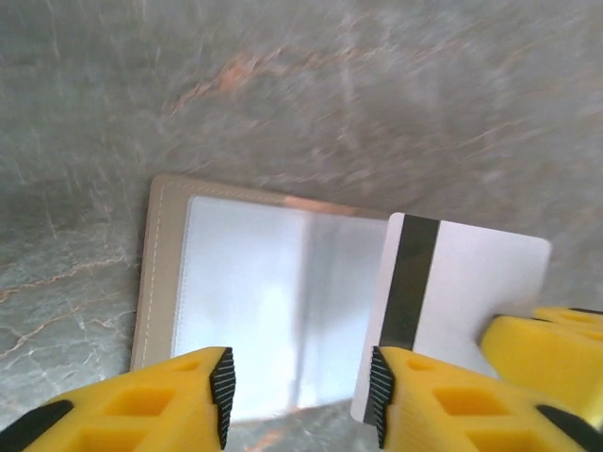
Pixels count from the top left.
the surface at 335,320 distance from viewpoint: 18.6 cm
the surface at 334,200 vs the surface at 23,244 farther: The surface at 334,200
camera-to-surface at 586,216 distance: 37.0 cm
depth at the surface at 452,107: 23.9 cm
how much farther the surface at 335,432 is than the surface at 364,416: 5.8 cm
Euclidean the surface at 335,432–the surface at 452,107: 20.9 cm
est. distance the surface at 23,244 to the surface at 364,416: 13.7 cm
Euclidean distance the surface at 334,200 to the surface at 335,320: 6.1 cm
